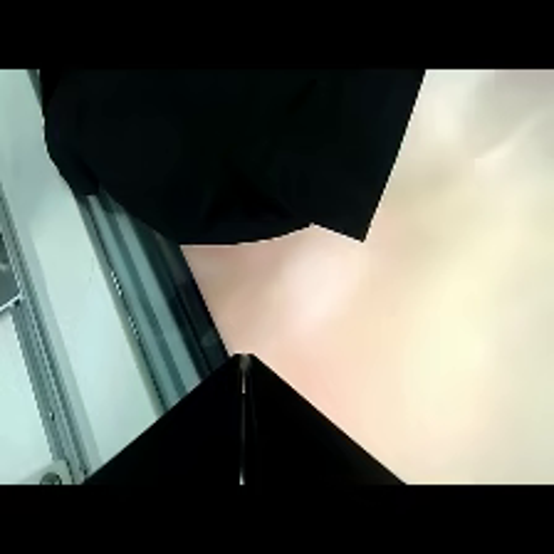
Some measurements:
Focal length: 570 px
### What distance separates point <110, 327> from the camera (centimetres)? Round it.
Roughly 51 cm.

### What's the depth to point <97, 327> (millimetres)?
Maybe 511 mm.

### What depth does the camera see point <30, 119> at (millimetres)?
Point <30, 119> sits about 603 mm away.

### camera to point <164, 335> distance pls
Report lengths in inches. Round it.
Depth: 19 in.

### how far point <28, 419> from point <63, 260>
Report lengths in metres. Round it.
It's about 0.15 m.

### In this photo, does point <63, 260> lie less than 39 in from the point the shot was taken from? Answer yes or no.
yes

